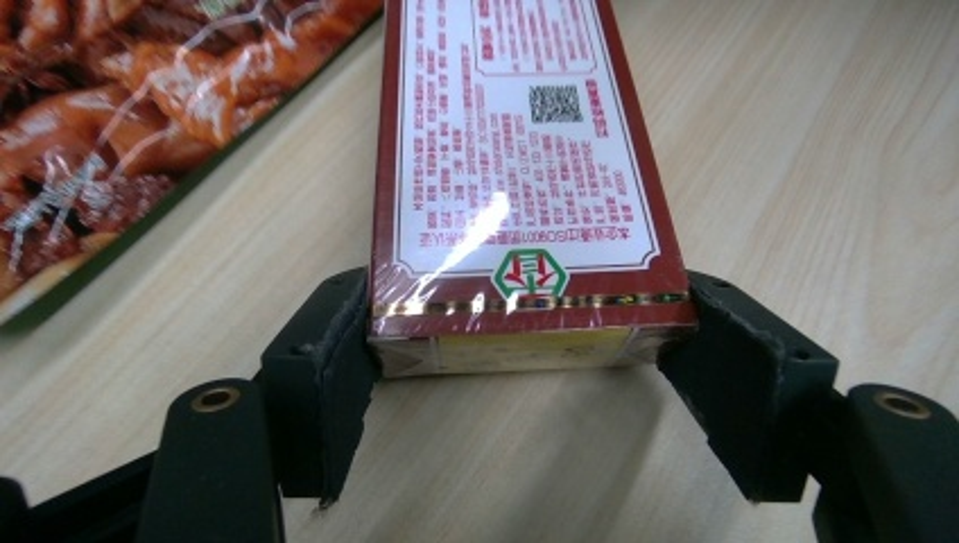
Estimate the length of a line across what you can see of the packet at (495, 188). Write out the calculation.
Actual size ≈ 4.9 cm
Edge pixels: (378, 188), (661, 188)
Size in pixels = 661 - 378 = 283 px
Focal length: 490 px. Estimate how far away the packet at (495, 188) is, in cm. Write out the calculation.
Distance = focal length * actual size / size in pixels = 490 * 4.9 / 283 = 8.5 cm
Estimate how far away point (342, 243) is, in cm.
12.4
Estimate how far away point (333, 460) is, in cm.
6.7
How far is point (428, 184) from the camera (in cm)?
8.6
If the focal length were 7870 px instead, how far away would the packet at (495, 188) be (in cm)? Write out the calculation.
Distance = focal length * actual size / size in pixels = 7870 * 4.9 / 283 = 136.3 cm
